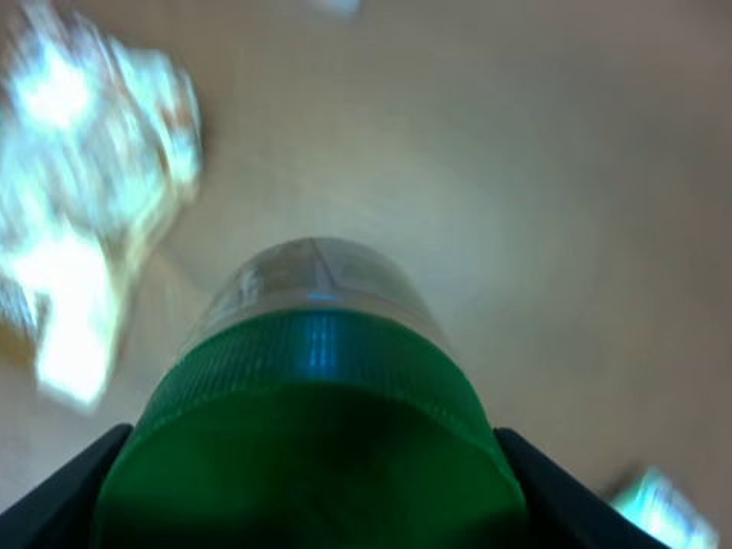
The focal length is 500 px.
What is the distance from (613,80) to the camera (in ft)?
1.220

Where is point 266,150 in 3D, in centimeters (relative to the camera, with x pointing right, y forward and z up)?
(-7.3, 35.2, 9.0)

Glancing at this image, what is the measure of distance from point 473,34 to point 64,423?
40.6 cm

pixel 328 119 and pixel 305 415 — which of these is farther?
pixel 328 119

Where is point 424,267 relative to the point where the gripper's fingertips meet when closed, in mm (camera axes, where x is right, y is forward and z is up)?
(48, 259, 39)

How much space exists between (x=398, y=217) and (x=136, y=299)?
195 mm

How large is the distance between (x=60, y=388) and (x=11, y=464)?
0.215 ft

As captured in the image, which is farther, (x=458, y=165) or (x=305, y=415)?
(x=458, y=165)

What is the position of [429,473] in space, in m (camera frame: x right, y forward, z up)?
(0.009, 0.069, -0.027)

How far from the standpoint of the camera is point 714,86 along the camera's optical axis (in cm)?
37.6

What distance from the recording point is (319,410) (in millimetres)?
65

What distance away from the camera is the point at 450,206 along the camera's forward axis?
358 millimetres

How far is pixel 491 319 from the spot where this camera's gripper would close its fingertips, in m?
0.276

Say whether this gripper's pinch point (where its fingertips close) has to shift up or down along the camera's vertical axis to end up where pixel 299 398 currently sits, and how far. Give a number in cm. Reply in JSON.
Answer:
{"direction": "up", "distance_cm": 1.8}

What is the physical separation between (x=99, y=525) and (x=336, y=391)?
3.9cm

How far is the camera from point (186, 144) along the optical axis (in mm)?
336

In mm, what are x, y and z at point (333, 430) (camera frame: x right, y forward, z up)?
(-4, 66, -21)

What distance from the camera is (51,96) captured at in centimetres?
31.9

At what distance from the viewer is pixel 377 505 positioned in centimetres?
7.0

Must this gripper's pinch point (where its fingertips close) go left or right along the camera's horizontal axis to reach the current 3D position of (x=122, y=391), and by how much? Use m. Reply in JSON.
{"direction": "left", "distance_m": 0.163}

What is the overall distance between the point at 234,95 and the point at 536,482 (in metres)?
0.345

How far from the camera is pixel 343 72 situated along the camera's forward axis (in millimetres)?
360

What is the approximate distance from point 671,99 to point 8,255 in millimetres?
479

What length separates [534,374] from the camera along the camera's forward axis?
1.159 feet
